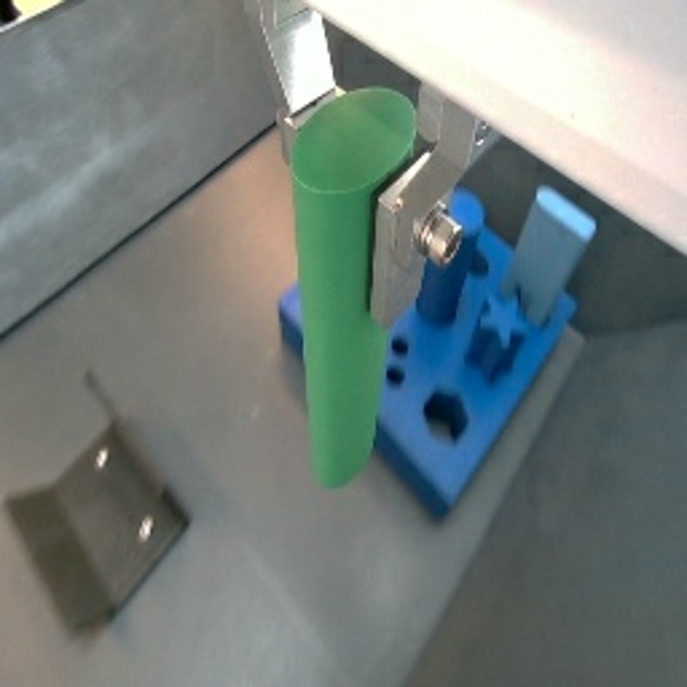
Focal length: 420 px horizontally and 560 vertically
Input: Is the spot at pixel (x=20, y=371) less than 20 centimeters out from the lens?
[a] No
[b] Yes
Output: [a]
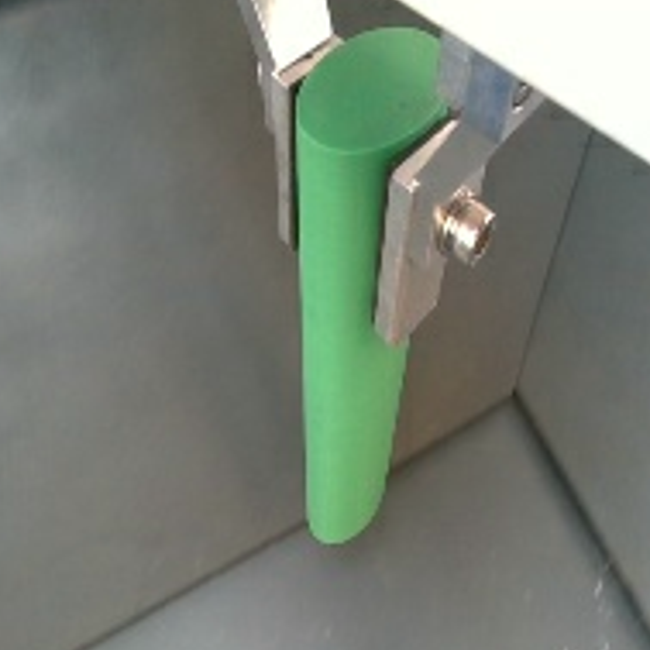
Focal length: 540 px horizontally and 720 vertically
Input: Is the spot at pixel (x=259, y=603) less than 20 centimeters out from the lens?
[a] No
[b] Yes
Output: [a]
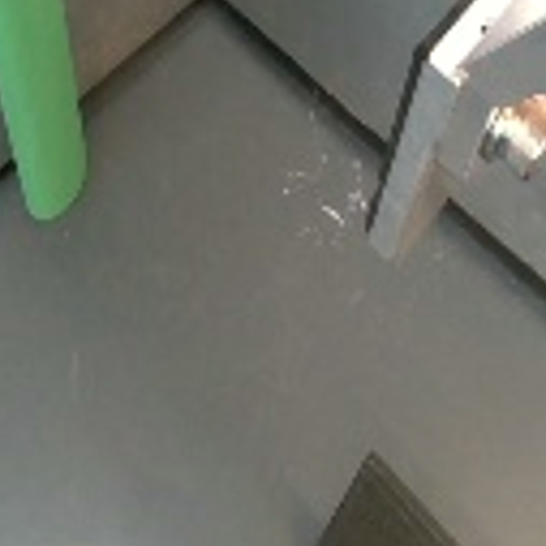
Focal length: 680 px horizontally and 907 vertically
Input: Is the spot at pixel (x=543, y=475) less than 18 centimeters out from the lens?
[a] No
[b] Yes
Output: [a]
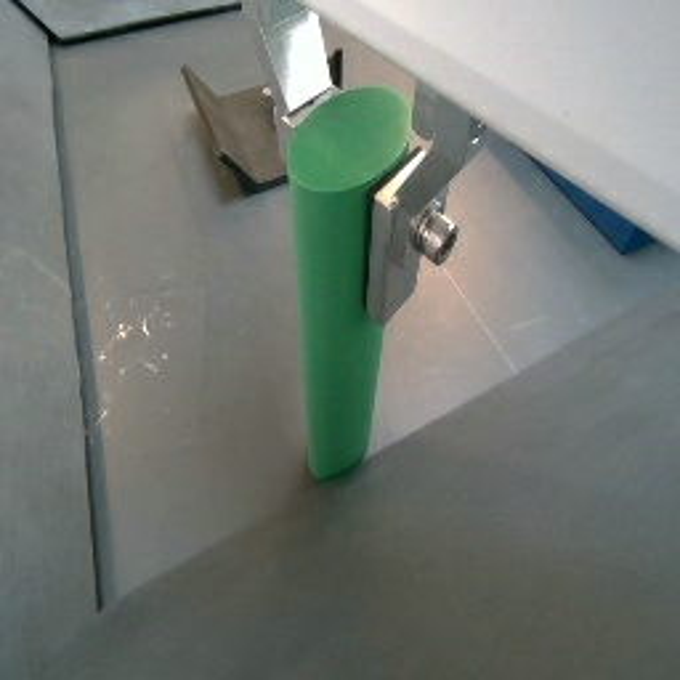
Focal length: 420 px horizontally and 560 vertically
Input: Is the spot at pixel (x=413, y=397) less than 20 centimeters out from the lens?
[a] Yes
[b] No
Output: [b]
